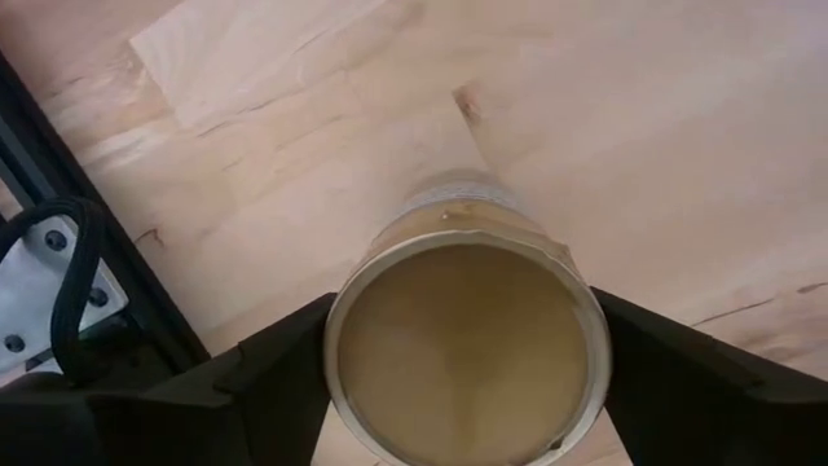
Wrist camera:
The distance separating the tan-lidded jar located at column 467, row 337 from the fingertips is 2 cm.
